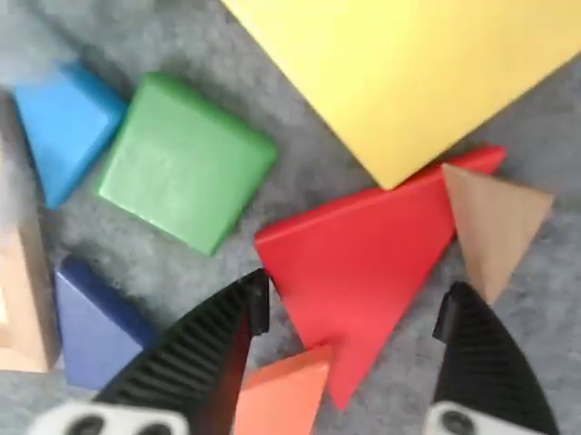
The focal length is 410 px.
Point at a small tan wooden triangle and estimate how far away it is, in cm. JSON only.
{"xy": [495, 221], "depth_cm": 10.2}
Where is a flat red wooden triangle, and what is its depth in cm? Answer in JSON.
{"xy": [363, 263], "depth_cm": 12.1}
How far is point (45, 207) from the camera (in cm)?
12.1
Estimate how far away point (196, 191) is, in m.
0.11
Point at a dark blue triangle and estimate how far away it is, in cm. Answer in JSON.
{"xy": [91, 330], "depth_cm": 12.9}
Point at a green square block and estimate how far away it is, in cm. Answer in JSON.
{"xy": [185, 173], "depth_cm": 10.6}
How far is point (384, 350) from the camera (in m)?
0.14
